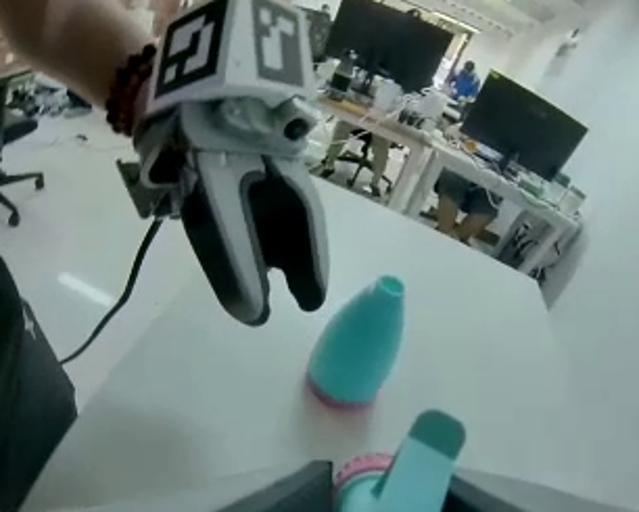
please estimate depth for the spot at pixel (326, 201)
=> 0.623 meters
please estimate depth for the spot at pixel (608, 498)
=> 0.587 meters
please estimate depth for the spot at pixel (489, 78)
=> 1.313 meters
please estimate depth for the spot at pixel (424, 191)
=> 1.537 meters
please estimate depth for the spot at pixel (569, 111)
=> 1.828 meters
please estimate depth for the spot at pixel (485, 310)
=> 0.488 meters
